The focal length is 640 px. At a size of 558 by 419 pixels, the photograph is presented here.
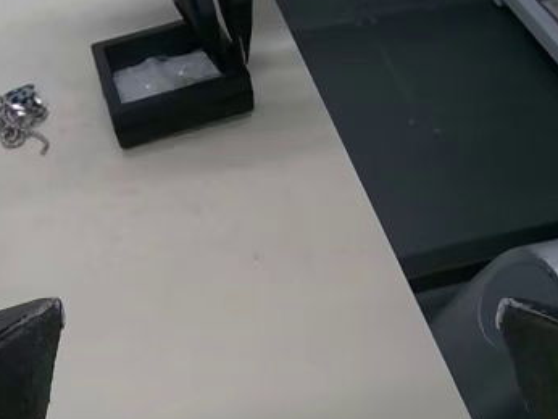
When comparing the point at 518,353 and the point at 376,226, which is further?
the point at 376,226

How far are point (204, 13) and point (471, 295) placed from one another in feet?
0.83

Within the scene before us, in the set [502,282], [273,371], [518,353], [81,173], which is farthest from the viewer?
[502,282]

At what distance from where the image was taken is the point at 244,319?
9.36 inches

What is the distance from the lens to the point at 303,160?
0.29 metres

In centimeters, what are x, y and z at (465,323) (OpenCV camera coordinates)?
(12.2, 7.5, 42.4)

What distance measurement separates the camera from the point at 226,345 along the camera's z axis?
0.23 meters

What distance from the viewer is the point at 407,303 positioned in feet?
0.78

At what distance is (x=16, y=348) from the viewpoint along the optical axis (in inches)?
3.08

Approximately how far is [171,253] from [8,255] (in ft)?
0.23

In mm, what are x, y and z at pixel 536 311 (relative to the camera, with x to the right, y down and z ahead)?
(38, 15, 95)

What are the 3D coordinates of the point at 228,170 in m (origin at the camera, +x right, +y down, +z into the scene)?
(-0.023, -0.018, 0.292)

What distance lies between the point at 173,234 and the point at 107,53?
119 mm

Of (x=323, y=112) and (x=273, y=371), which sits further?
(x=323, y=112)

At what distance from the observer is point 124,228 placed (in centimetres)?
27.1

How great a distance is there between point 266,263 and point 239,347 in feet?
0.13

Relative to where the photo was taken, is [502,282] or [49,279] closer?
[49,279]

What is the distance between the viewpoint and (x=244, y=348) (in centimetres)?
22.9

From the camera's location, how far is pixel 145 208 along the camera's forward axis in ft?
0.91

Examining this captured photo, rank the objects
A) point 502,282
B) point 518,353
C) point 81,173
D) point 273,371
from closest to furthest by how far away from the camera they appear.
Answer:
point 518,353 < point 273,371 < point 81,173 < point 502,282

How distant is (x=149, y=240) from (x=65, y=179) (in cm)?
5.9

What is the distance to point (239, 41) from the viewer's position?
1.029 ft

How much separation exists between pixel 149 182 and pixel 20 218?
0.196 ft
